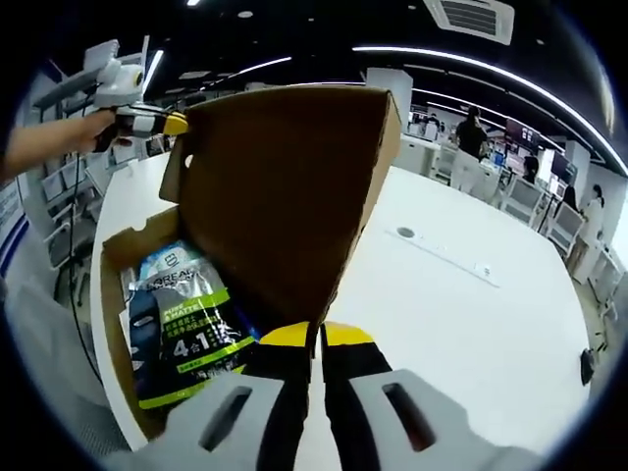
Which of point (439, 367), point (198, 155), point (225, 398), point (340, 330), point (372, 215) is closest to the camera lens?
point (225, 398)

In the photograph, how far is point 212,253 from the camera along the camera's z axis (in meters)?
0.222

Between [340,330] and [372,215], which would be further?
[372,215]

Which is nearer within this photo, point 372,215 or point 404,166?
point 372,215

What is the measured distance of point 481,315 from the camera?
23.4cm

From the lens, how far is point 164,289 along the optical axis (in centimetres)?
17.4

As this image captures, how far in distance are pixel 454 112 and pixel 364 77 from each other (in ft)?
9.337

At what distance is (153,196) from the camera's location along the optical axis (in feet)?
1.725

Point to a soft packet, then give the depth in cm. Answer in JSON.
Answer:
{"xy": [182, 324], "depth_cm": 14.3}

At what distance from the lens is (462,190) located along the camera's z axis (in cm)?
210.7

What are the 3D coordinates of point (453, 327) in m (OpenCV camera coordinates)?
(0.198, 0.136, 0.224)

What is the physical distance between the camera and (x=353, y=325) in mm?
237

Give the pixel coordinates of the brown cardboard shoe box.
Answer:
[116,294]

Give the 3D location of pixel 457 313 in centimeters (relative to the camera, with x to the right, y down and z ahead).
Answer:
(21.8, 12.5, 24.4)

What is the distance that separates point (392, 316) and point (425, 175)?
10.434 ft

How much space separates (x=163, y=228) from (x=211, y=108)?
0.664 ft

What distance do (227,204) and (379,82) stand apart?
6.043m

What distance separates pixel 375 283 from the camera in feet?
0.983

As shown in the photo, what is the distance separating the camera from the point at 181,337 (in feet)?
0.433
